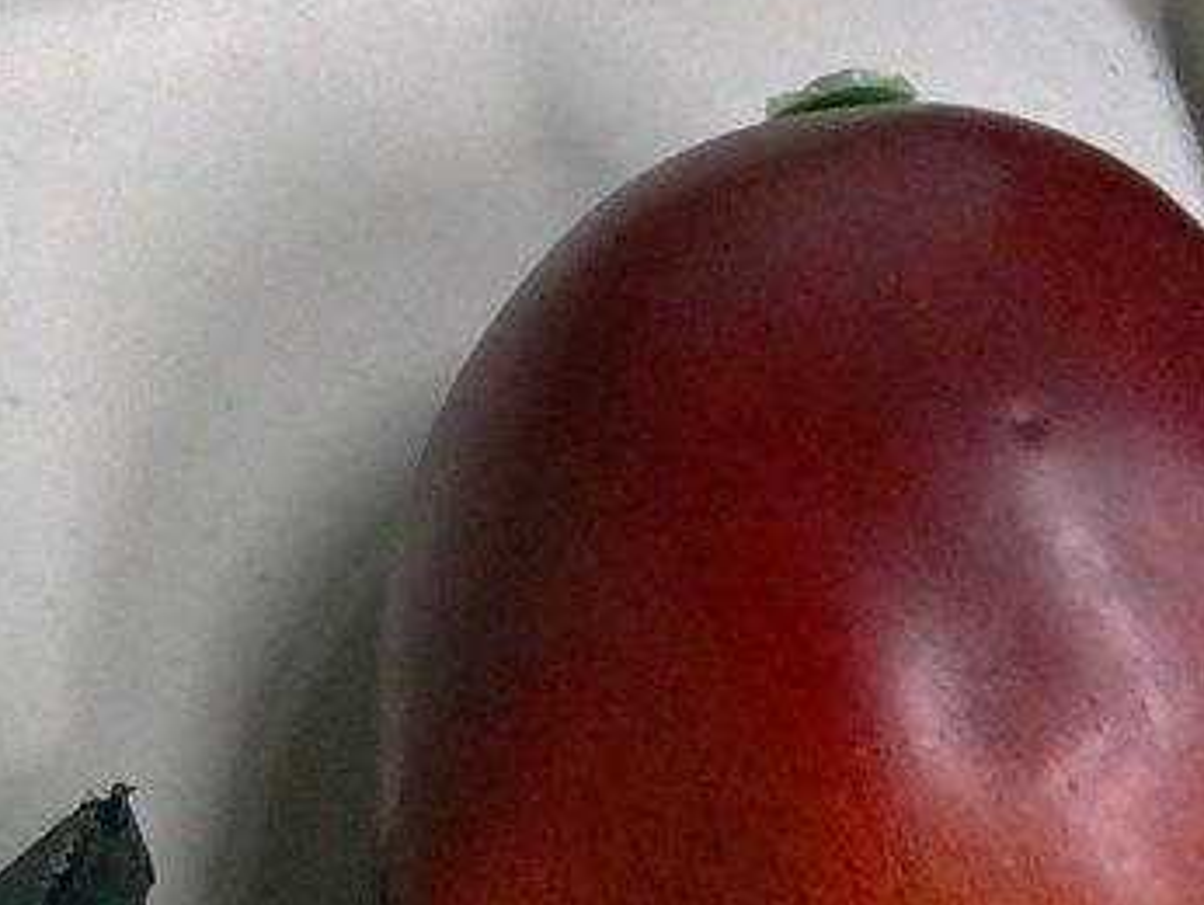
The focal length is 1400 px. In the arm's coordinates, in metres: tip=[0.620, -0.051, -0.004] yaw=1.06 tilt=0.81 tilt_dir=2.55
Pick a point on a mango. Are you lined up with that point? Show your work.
Mango: at (962, 781)
Spot straight below the gripper: (701, 812)
Offset right in the image ~ 0.006 m
Offset up in the image ~ -0.001 m
Image right, in the arm's axes = (cos(yaw), sin(yaw)) = (cos(1.06), sin(1.06)) = (0.489, 0.872)
Image up, in the arm's axes = (-sin(yaw), cos(yaw)) = (-0.872, 0.489)
Move = offset right * image right + offset up * image up = 0.006 * (0.489, 0.872) + (-0.001) * (-0.872, 0.489) = (0.004, 0.005) m
New position = tip + move = (0.620, -0.051) + (0.004, 0.005) = (0.624, -0.046) m
Distance to move = sqrt(0.004**2 + 0.005**2) = 0.006 m
Lined up (within 0.02 m)? 0.006 < 0.02, so yes
